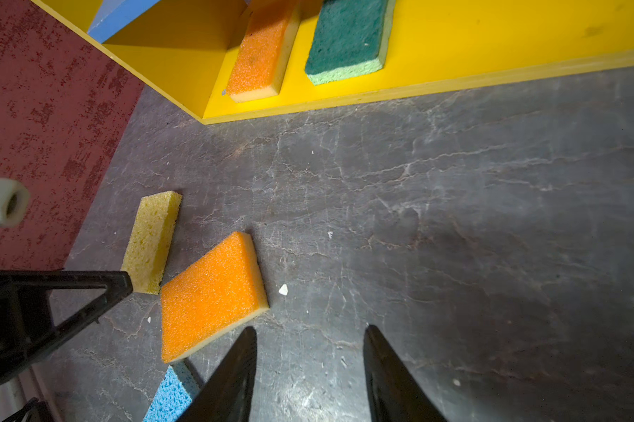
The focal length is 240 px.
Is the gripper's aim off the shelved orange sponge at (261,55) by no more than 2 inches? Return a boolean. False
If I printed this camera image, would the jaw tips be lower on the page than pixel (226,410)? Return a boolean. False.
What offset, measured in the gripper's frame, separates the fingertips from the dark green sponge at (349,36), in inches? Right 1.6 inches, up 4.7 inches, forward 7.3 inches.
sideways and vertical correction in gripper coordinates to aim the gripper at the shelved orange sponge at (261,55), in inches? Left 1.8 inches, up 4.3 inches.
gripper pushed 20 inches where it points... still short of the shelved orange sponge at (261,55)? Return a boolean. False
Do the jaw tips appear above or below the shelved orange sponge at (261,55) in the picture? Below.
